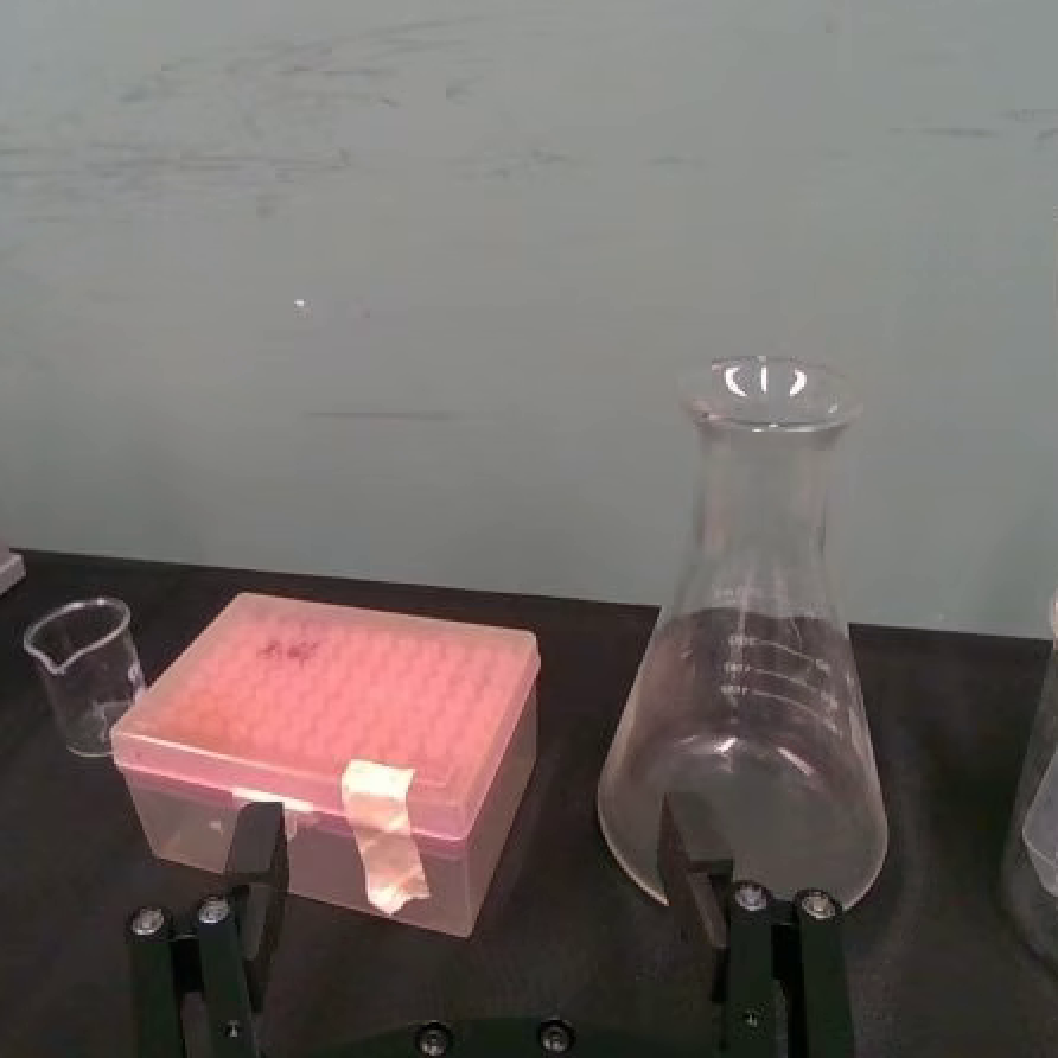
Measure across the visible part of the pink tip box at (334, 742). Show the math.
True size ≈ 12.4 cm
Edge pixels: (144, 692), (522, 792)
Apparent size = √((522 - 144)² + (792 - 692)²) = 391 px
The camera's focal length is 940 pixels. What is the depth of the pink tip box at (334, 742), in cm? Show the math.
Distance = focal length · true size / apparent size = 940 · 12.4 / 391 = 29.8 cm
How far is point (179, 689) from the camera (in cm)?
30.2
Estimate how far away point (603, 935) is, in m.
0.265
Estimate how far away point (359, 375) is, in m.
0.695
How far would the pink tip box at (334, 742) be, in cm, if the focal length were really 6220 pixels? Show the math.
Distance = focal length · true size / apparent size = 6220 · 12.4 / 391 = 197.3 cm
